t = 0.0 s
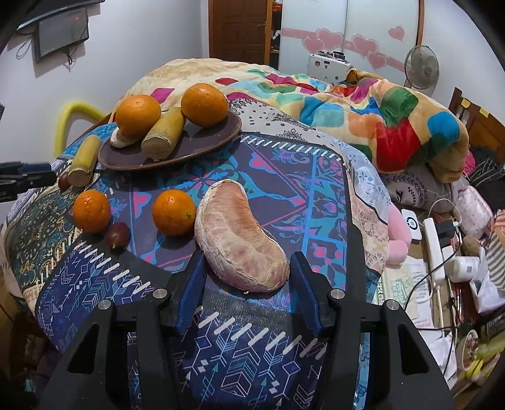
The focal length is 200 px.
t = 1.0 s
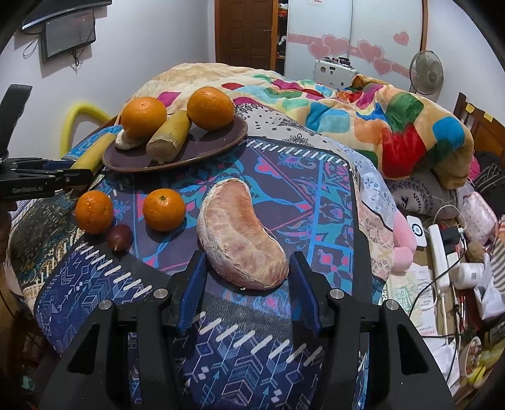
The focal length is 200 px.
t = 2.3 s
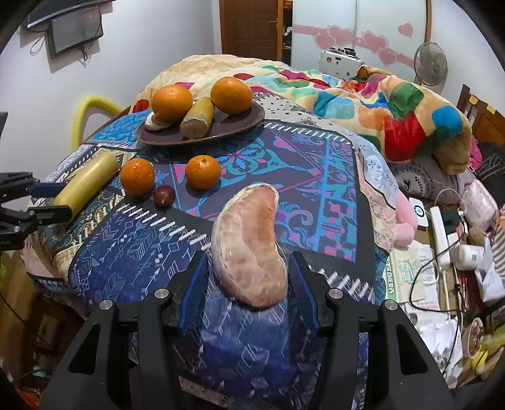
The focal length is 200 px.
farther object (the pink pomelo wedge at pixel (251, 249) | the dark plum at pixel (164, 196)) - The dark plum
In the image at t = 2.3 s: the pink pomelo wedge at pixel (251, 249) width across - 42 mm
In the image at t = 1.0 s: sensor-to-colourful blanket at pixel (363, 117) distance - 450 mm
